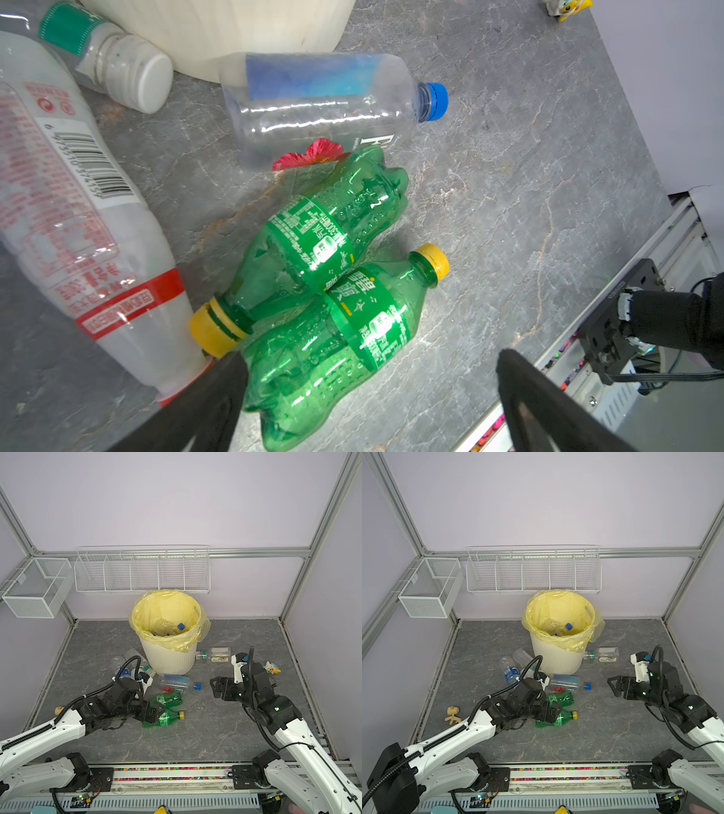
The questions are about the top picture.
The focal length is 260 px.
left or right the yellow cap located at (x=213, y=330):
Left.
